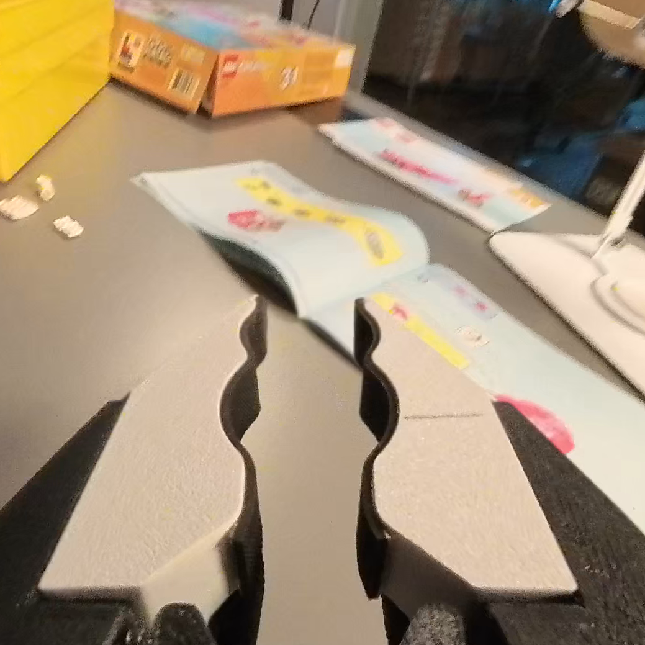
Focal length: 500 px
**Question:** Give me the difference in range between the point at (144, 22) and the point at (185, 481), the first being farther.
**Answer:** ~432 mm

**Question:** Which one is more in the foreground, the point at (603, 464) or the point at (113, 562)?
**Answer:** the point at (113, 562)

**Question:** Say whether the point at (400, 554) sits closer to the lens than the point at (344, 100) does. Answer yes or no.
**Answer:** yes

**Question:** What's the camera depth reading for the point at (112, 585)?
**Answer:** ~62 mm

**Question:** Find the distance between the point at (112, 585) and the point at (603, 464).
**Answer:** ~247 mm

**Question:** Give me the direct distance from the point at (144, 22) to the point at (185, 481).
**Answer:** ~561 mm

